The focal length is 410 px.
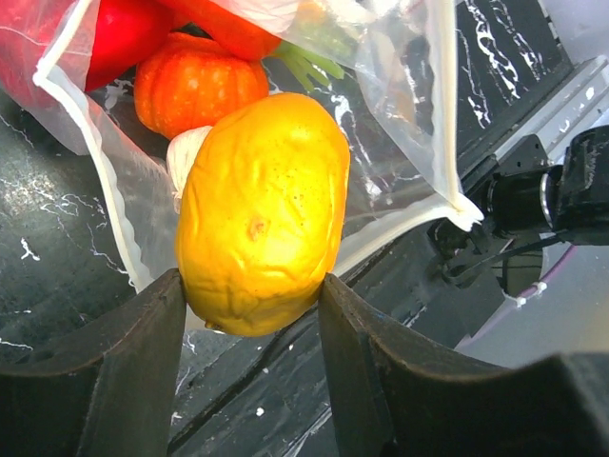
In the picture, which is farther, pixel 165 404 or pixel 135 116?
pixel 135 116

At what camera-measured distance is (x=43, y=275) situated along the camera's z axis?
0.761ft

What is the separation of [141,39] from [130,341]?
177mm

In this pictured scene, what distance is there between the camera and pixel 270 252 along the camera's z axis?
4.65 inches

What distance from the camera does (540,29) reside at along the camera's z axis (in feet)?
1.708

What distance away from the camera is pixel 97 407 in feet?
0.211

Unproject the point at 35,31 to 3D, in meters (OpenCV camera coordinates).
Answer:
(-0.110, -0.081, 0.156)

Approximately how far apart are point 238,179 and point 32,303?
0.188 meters

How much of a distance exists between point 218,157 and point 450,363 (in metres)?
0.086

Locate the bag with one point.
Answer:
(414, 86)

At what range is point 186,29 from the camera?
0.239m

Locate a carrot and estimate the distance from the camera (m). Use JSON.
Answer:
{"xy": [239, 29], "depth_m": 0.202}

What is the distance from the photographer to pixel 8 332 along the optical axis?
220 millimetres

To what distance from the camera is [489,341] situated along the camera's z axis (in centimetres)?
43.5

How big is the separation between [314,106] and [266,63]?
0.209 meters

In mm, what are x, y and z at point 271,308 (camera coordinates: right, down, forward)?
(-11, 25, 128)

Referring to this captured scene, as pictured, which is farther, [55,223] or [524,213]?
[524,213]

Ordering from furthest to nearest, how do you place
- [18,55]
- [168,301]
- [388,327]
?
1. [18,55]
2. [168,301]
3. [388,327]

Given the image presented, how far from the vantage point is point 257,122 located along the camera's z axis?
5.01 inches
